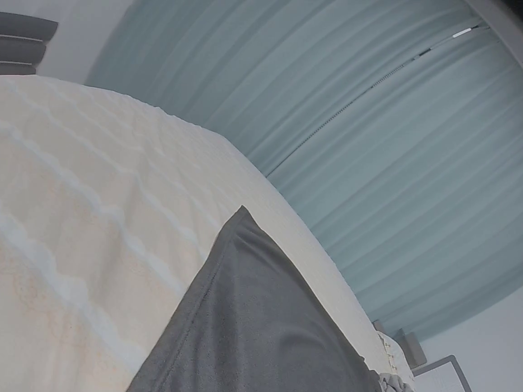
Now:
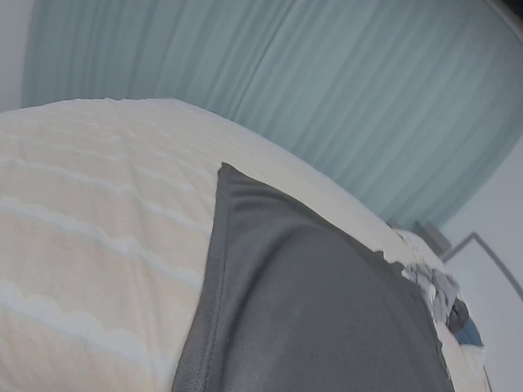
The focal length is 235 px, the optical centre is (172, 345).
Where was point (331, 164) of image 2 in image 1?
[341, 252]
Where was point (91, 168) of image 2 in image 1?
[89, 172]
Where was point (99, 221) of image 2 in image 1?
[55, 245]
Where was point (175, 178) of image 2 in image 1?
[179, 218]
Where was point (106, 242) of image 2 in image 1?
[48, 278]
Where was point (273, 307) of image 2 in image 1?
out of view
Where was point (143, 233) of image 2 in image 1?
[103, 279]
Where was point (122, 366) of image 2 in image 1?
out of view
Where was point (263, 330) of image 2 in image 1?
out of view
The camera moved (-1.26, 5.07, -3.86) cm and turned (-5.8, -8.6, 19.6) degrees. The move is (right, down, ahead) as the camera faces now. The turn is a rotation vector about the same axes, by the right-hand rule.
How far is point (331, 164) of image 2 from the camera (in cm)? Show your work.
Match in image 1: (341, 252)
Lens distortion: too large to triangulate
Depth by eye ≈ 105.8 cm
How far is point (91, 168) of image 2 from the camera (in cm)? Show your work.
Match in image 1: (89, 172)
Lens distortion: too large to triangulate
Depth by eye ≈ 21.6 cm
